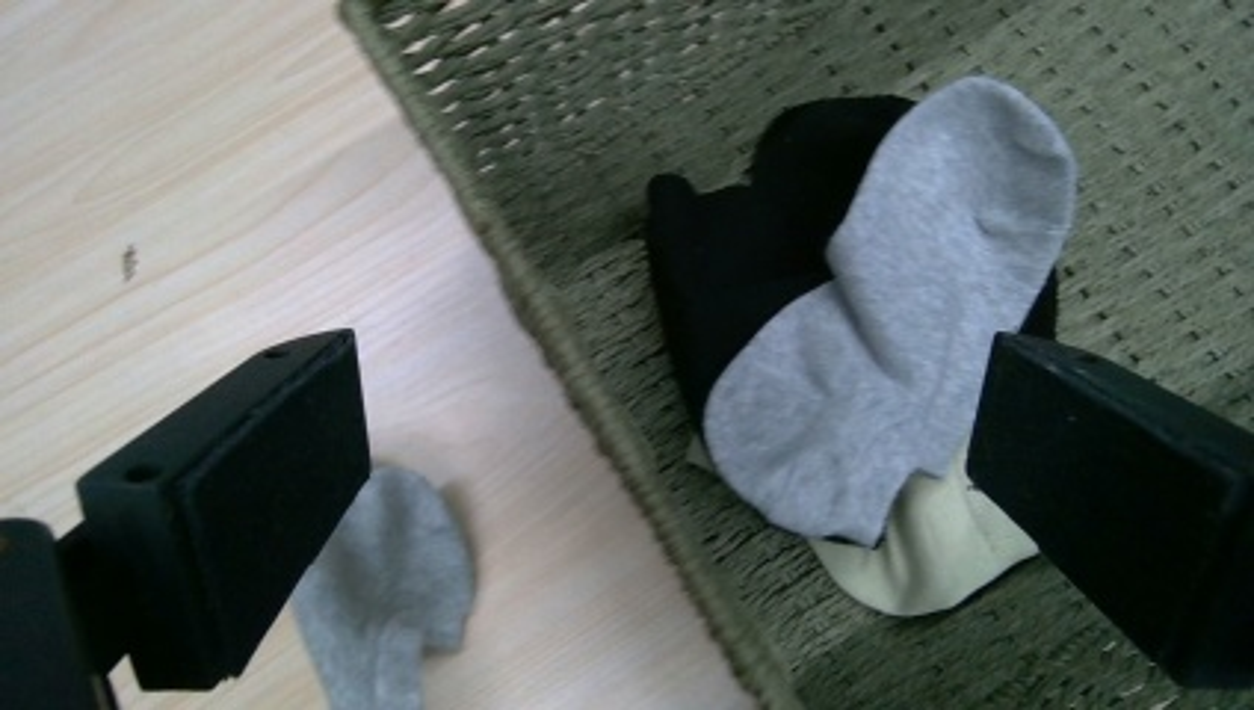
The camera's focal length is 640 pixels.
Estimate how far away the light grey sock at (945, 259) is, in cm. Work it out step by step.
Real span ≈ 14.0 cm
Endpoints: (769, 515), (1044, 116)
Span in pixels = √((1044 - 769)² + (515 - 116)²) = 485 px
Distance = focal length · real span / span in pixels = 640 · 14.0 / 485 = 18.5 cm
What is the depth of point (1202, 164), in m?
0.254
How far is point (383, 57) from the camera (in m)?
0.149
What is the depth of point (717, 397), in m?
0.195
